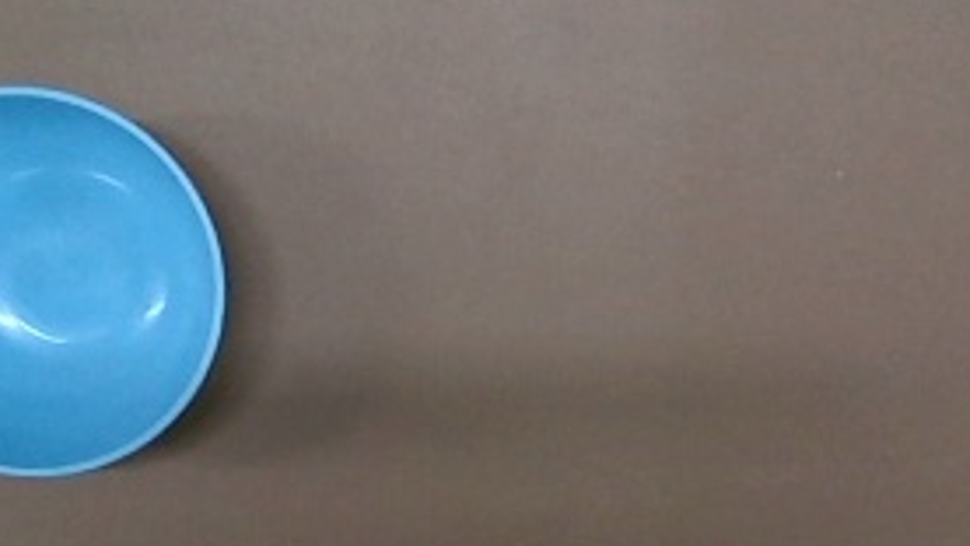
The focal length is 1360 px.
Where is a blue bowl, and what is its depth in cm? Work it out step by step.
Location: (22, 285)
Edge pixels: (24, 89), (24, 477)
Apparent size = 477 - 89 = 388 px
True size: about 13.5 cm
Depth = focal length * true size / apparent size = 1360 * 13.5 / 388 = 47.3 cm
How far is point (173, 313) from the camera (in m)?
0.505
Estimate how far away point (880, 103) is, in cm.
52.5
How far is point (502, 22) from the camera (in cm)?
51.1
